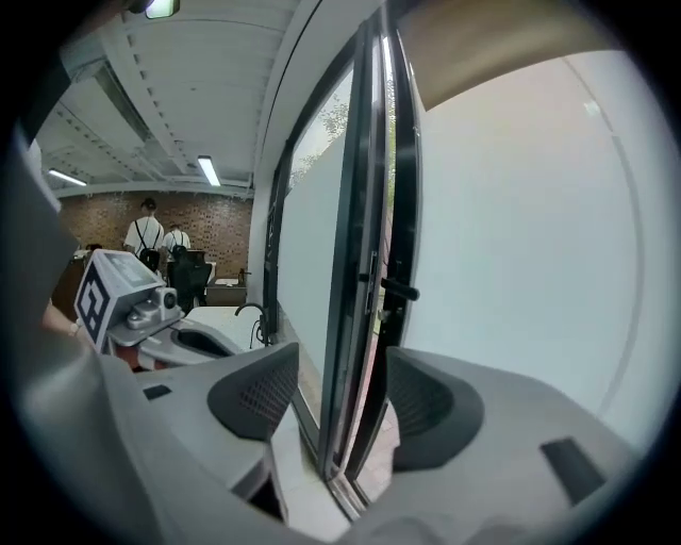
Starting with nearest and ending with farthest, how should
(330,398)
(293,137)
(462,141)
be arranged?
(462,141)
(330,398)
(293,137)

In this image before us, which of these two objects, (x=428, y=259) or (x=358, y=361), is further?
(x=358, y=361)

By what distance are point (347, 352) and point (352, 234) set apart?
304 mm

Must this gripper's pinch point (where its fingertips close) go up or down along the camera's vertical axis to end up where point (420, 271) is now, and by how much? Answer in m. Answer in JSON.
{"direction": "up", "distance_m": 0.044}

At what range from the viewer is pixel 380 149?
36.4 centimetres

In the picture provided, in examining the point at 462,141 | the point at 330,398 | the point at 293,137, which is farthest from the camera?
the point at 293,137

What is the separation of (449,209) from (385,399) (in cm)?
51.3

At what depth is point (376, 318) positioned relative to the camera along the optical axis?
0.408 metres

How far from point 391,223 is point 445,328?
0.893ft

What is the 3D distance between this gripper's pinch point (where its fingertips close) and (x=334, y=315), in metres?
0.320

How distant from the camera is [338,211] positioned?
0.418 m

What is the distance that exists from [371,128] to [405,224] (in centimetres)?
27.9

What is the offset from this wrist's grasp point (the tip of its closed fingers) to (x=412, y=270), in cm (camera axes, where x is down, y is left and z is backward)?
(-4.7, -16.3, -23.3)

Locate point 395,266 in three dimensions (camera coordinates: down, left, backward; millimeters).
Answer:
(-3, -127, -375)

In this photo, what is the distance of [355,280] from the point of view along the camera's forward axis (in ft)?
1.232

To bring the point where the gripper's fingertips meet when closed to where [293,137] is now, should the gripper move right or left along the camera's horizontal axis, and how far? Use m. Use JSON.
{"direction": "left", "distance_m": 0.630}

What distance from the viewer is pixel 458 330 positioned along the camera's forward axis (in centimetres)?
25.2

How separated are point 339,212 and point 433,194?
23.6cm

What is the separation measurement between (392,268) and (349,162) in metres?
0.306

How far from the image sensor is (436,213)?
0.303 metres

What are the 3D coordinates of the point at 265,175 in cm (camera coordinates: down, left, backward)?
(-179.9, 149.4, -264.6)

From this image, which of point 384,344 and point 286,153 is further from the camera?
point 286,153

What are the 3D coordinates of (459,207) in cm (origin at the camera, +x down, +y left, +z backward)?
(-12.0, -22.9, -26.1)

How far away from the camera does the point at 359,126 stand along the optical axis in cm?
36.1

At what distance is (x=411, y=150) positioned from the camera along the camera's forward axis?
0.331 m

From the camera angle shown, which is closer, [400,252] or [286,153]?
[400,252]

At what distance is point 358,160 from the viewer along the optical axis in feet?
1.214
